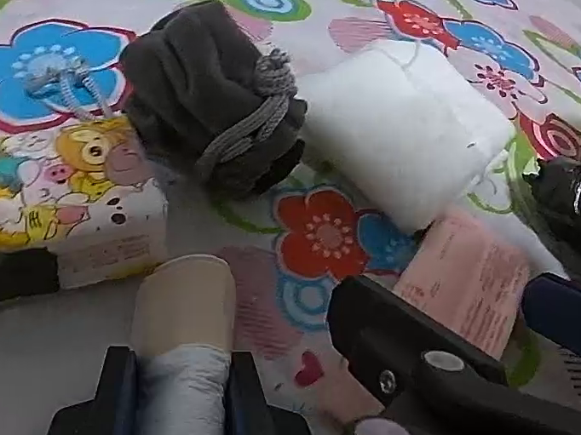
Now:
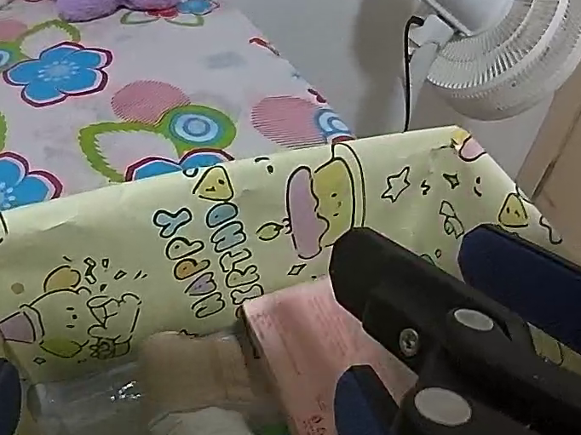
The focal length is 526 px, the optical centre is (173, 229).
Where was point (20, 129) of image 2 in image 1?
[474, 10]
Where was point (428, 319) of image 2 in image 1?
on the gripper
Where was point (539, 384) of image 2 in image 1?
on the gripper
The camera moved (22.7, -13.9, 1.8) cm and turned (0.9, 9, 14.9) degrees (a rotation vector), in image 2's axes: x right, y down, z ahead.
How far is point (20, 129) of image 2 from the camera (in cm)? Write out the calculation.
Same point in image 1: (474, 10)
Lens distortion: too large to triangulate
Depth ≈ 33.6 cm
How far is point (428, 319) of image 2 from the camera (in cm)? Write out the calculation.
Same point in image 1: it moves with the camera, so can't triangulate
Depth ≈ 8.3 cm
